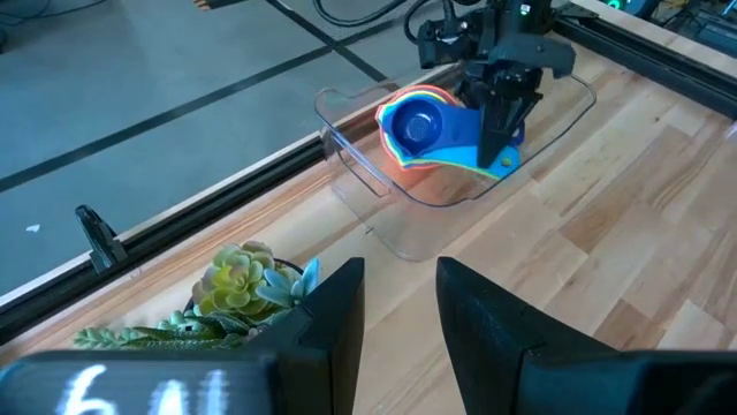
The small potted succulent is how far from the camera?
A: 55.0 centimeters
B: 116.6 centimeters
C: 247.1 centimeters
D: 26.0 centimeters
D
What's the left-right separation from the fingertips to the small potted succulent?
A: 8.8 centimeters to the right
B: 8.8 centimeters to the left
B
